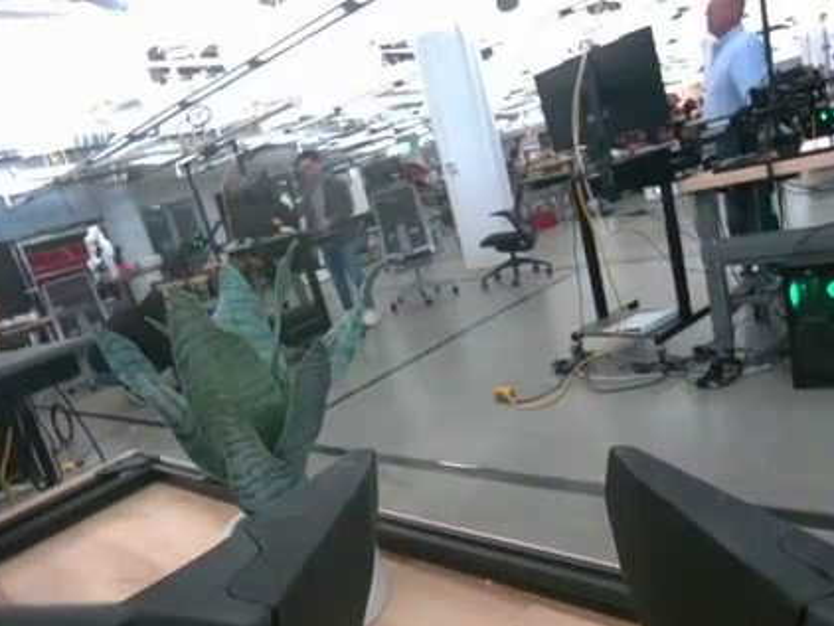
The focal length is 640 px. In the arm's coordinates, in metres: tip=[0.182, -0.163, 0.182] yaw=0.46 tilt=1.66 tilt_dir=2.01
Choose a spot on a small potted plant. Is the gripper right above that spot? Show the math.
Small potted plant: at (242, 415)
Going straight down, the gripper lands: below the picture
Offset right in the picture ≈ -0.132 m
Offset up in the picture ≈ 0.247 m
Picture right, in the arm's axes = (cos(yaw), sin(yaw)) = (cos(0.46), sin(0.46)) = (0.896, 0.444)
Picture up, in the arm's axes = (-sin(yaw), cos(yaw)) = (-0.444, 0.896)
Move = offset right * picture right + offset up * picture up = -0.132 * (0.896, 0.444) + 0.247 * (-0.444, 0.896) = (-0.228, 0.163) m
Target = tip + move = (0.182, -0.163) + (-0.228, 0.163) = (-0.046, 0.000) m
Length of the move = sqrt((-0.228)^2 + 0.163^2) = 0.280 m
Lined up (within 0.02 m)? 0.280 >= 0.02, so no
